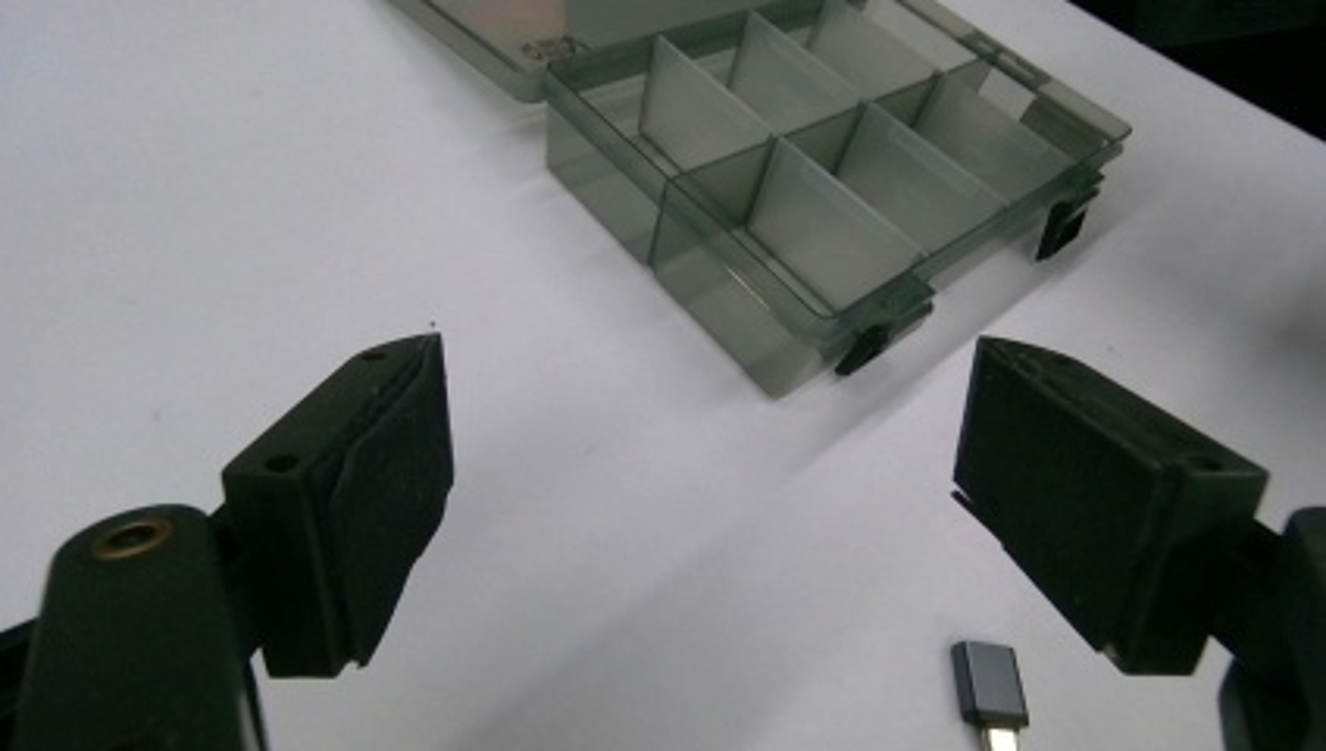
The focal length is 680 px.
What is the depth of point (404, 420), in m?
0.08
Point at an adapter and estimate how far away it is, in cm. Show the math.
Pixel: (989, 686)
Endpoints: (958, 701), (1019, 689)
Apparent size = √((1019 - 958)² + (701 - 689)²) = 62 px
Real size ≈ 1.5 cm
Depth = focal length · real size / apparent size = 680 · 1.5 / 62 = 16.5 cm
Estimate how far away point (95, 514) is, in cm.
15.3
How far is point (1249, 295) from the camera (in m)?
0.29
